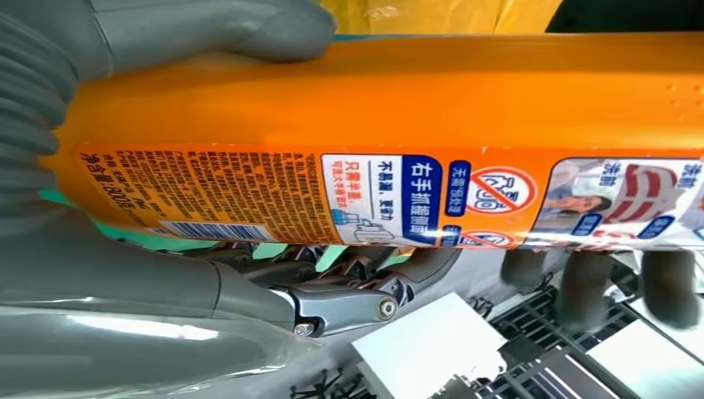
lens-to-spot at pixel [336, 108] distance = 9.3 centimeters.
